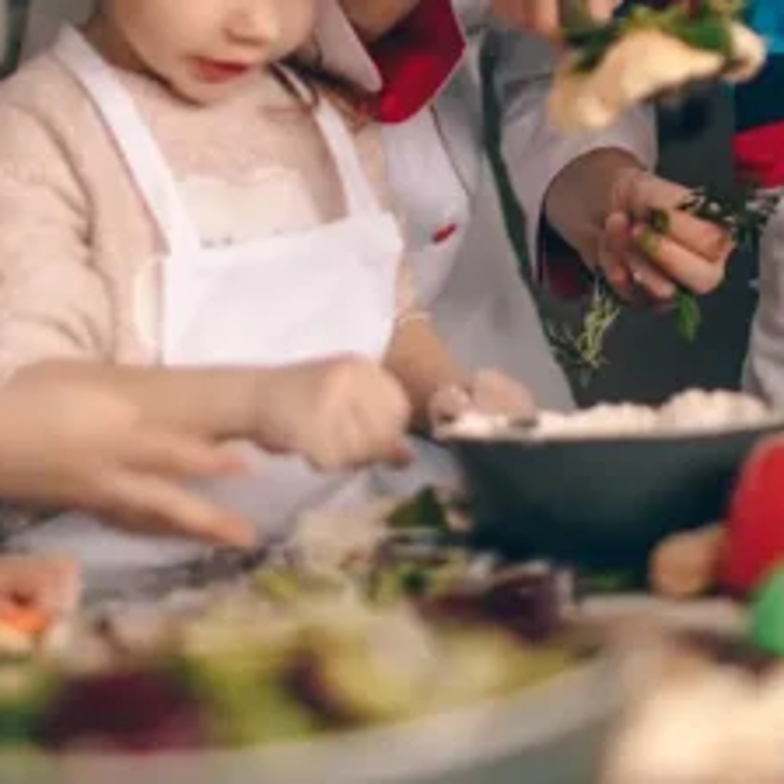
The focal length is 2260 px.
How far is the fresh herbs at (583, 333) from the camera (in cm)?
160.9
